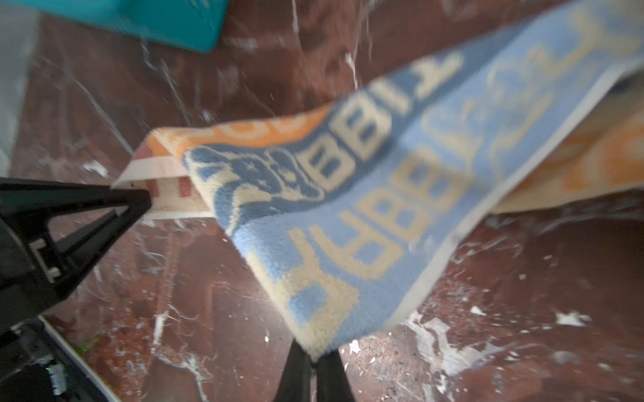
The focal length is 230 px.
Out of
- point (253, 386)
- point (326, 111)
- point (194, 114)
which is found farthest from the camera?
point (194, 114)

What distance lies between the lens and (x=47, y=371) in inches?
11.34

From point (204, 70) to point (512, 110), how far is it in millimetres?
273

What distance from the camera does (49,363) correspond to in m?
0.295

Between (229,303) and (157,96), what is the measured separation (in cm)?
23.5

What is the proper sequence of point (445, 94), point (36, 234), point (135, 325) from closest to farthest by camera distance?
point (36, 234)
point (445, 94)
point (135, 325)

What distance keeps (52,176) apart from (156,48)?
25.2 centimetres

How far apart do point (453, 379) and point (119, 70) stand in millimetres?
460

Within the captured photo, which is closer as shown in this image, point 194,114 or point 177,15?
point 177,15

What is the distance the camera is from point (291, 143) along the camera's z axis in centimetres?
17.8

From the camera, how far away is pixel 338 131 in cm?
18.7

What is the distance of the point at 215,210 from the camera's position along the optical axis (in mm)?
112

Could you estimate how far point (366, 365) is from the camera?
19.3 cm

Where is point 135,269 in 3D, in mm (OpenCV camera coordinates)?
(-227, 78, 272)

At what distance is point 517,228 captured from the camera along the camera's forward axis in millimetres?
165

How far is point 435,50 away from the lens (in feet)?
0.589

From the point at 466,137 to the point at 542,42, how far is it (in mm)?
71

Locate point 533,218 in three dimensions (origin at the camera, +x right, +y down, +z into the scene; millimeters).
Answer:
(140, 11, 163)

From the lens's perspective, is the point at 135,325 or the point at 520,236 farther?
the point at 135,325

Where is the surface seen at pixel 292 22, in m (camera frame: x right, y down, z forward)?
(-0.028, -0.154, 0.213)

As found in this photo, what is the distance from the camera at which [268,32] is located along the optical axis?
22.1cm

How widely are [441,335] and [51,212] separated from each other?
10.19 inches
